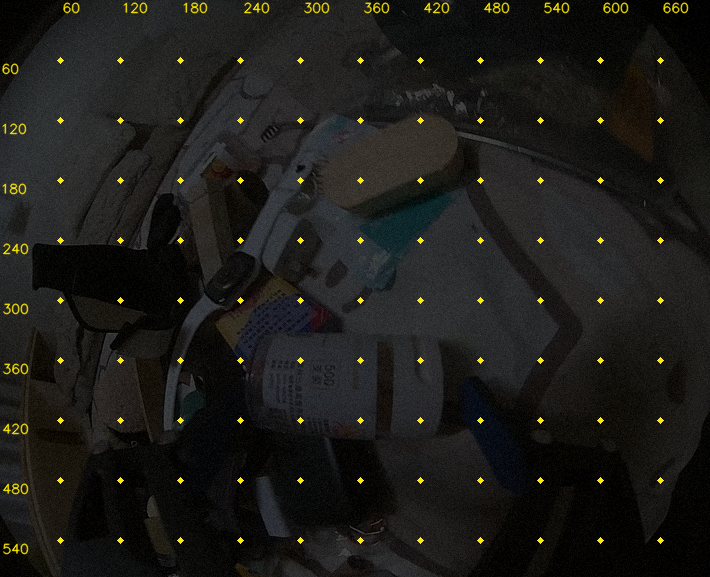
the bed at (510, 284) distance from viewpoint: 11.9 cm
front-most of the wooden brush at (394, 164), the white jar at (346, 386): The white jar
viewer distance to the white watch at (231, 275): 18.3 cm
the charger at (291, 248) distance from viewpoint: 18.4 cm
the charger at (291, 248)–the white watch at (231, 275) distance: 4.8 cm
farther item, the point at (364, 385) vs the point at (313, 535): The point at (313, 535)
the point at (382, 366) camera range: 10.1 cm
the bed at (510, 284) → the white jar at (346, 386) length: 9.3 cm
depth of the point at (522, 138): 11.8 cm
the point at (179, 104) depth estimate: 45.8 cm
